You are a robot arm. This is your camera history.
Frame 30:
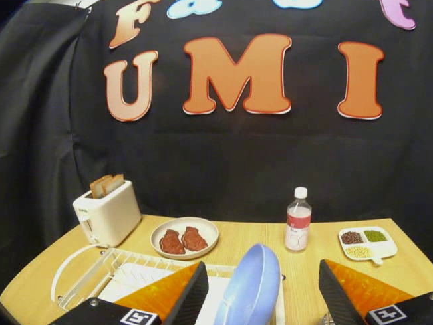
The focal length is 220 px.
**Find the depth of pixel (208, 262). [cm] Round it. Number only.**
49

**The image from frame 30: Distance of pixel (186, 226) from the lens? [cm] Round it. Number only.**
67

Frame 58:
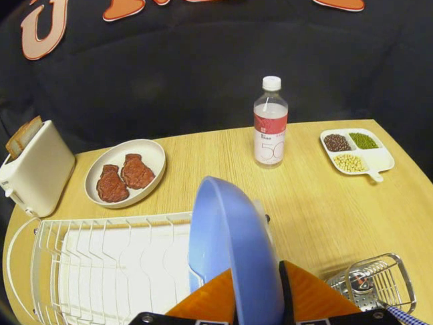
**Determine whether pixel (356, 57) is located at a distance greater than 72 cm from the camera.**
no

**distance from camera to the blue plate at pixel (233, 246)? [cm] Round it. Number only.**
10

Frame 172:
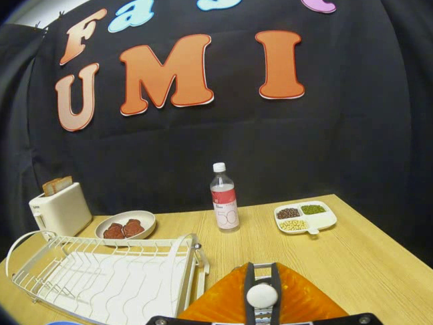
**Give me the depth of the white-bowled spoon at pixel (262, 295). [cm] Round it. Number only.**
8

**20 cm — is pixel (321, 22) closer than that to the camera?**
no

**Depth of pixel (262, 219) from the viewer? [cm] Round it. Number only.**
57

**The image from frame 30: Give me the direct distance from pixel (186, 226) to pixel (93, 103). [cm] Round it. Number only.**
72

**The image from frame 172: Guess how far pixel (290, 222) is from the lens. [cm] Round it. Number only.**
50

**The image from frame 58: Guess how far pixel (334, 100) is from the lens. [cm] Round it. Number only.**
55

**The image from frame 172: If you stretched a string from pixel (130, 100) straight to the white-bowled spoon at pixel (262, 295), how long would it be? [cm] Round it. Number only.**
81

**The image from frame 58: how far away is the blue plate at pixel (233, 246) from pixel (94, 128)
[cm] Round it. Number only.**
70

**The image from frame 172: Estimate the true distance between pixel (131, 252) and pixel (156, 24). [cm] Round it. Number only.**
88

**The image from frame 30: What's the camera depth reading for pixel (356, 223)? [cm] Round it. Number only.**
57

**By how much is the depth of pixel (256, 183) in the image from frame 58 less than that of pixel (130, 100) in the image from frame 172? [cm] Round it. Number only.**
34

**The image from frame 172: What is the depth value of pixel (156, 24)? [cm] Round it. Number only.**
67

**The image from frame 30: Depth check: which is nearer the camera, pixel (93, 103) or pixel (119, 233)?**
pixel (119, 233)

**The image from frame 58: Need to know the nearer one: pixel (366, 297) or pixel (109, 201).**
pixel (366, 297)

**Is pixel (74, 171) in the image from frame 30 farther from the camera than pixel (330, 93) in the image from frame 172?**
yes

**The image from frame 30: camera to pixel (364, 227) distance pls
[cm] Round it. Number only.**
51

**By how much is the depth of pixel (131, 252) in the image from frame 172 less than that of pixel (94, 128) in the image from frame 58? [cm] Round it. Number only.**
17

